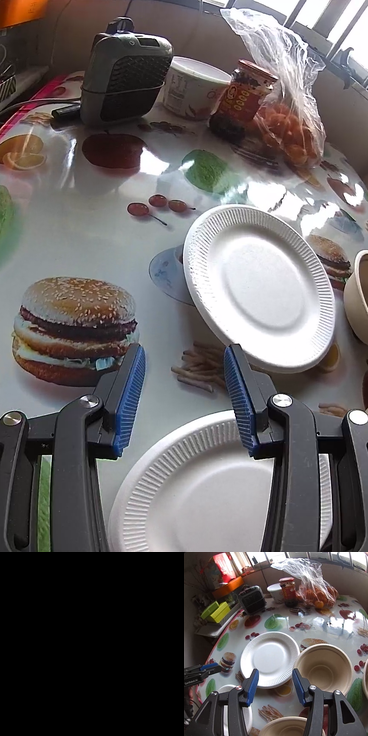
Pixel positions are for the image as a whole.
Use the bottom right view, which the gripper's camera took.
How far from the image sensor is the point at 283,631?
30.0cm

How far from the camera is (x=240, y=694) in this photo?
0.221 ft

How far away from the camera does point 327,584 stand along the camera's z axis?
0.931ft

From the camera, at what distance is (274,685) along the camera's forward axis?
186 millimetres

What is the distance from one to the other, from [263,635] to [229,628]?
0.258 m

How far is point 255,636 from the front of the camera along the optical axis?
32.3cm

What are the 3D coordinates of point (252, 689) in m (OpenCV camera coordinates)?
(-0.025, 0.047, 0.080)

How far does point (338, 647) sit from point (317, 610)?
185 millimetres

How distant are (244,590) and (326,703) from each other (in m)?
0.470

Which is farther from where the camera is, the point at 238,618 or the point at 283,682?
the point at 238,618

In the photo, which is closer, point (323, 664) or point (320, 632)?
point (323, 664)

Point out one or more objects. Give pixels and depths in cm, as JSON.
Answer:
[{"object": "sauce jar", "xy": [288, 591], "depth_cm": 31.6}]

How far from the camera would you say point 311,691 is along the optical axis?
0.069 m

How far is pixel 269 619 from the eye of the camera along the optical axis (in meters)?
0.359

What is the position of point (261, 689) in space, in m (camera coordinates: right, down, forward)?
(-0.038, 0.117, 0.204)

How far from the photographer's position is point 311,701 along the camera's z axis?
0.060 meters

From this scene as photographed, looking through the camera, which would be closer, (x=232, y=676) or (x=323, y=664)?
(x=323, y=664)

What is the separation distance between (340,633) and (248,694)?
0.302 m
